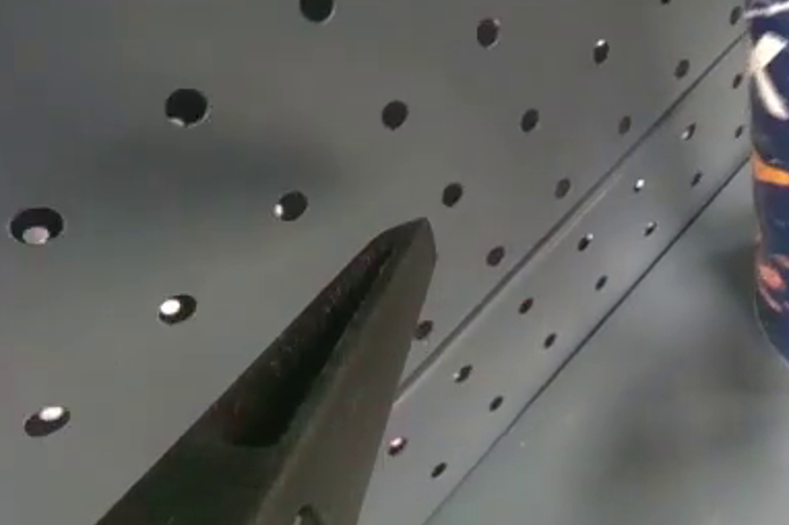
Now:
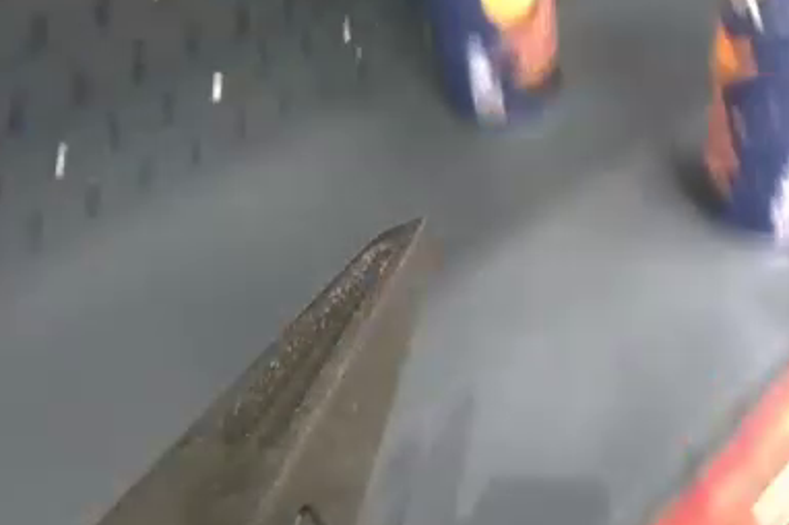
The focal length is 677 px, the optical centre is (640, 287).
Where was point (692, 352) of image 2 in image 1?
out of view
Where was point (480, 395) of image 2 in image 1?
out of view
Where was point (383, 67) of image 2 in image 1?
[636, 300]
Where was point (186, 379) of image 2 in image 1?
out of view
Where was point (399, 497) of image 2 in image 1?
out of view
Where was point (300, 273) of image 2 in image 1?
out of view
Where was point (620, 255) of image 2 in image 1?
out of view
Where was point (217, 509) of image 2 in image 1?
on the gripper
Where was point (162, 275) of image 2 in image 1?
out of view
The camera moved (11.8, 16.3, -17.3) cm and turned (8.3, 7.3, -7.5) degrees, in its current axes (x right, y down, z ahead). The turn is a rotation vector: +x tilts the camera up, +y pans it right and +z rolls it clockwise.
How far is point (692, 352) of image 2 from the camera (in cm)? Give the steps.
In image 1: out of view, so can't triangulate
Depth by eye ≈ 27.3 cm
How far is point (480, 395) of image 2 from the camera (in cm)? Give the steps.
In image 1: out of view, so can't triangulate
Depth by eye ≈ 25.3 cm
